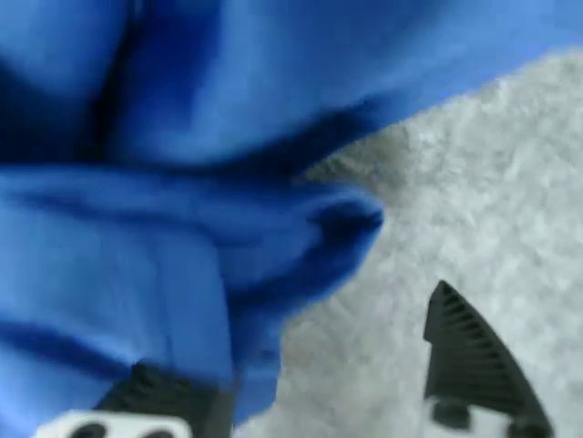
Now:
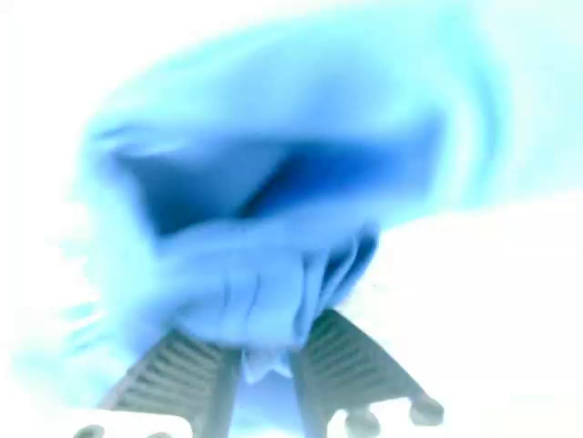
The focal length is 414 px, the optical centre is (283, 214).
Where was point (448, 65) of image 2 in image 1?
out of view
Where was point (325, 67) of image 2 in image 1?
out of view
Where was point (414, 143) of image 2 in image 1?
out of view
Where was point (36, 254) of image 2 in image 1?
out of view
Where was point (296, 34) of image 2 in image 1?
out of view
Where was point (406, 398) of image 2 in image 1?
on the gripper
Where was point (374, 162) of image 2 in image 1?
out of view
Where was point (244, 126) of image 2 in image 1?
out of view
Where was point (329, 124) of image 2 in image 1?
out of view
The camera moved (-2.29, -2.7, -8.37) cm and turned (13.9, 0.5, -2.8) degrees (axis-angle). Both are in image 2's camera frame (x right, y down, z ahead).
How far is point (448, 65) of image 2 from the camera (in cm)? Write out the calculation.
Match in image 1: out of view, so can't triangulate
Depth by eye ~ 16.2 cm
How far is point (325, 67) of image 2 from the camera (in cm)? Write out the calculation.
Match in image 1: out of view, so can't triangulate
Depth by eye ~ 16.2 cm
